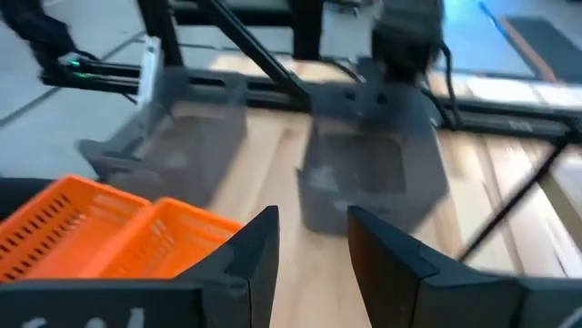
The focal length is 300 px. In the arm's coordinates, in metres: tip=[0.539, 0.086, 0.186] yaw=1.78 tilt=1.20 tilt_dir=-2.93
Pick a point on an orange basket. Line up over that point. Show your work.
Orange basket: pixel (57, 231)
Where the gripper would land: below the picture
Error right in the picture: about -0.252 m
Error up in the picture: about 0.112 m
Picture right, in the arm's axes = (cos(yaw), sin(yaw)) = (cos(1.78), sin(1.78)) = (-0.208, 0.978)
Picture up, in the arm's axes = (-sin(yaw), cos(yaw)) = (-0.978, -0.208)
Move = error right * picture right + error up * picture up = -0.252 * (-0.208, 0.978) + 0.112 * (-0.978, -0.208) = (-0.057, -0.270) m
New position = tip + move = (0.539, 0.086) + (-0.057, -0.270) = (0.482, -0.184) m
Distance to move = sqrt((-0.057)^2 + (-0.270)^2) = 0.276 m
Lined up before the move (within 0.02 m)? 0.276 >= 0.02, so no
